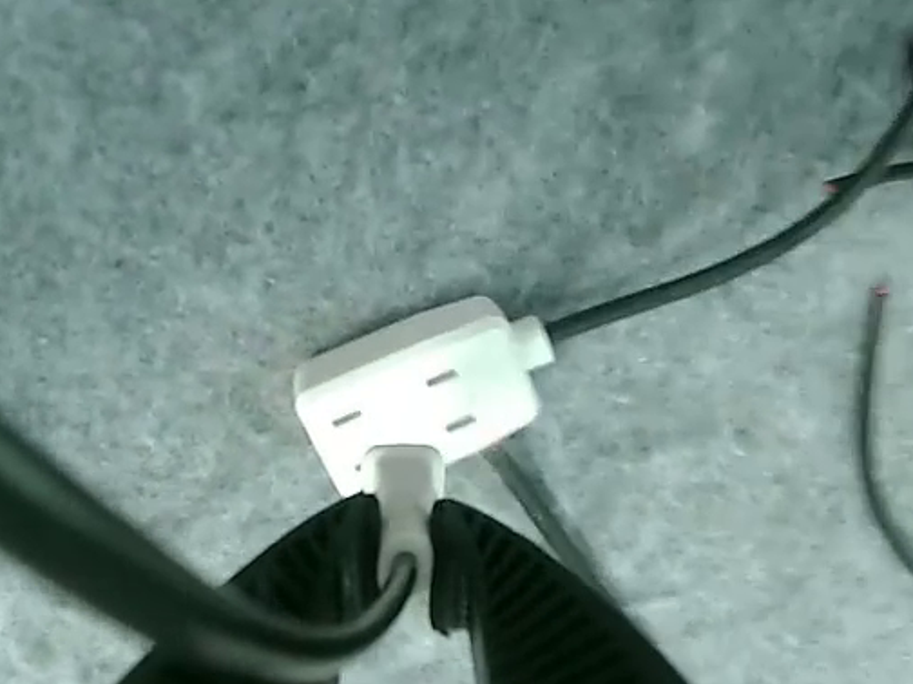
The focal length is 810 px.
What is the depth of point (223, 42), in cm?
15.8
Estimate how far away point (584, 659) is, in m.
0.091
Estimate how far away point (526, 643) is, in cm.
9.5
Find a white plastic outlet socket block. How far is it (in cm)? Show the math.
Pixel: (437, 380)
Edge pixels: (311, 437), (550, 342)
Size in the image = sqrt((550 - 311)^2 + (437 - 342)^2) = 257 px
Real size: about 5.6 cm
Distance from the camera = focal length * real size / size in the image = 810 * 5.6 / 257 = 17.6 cm
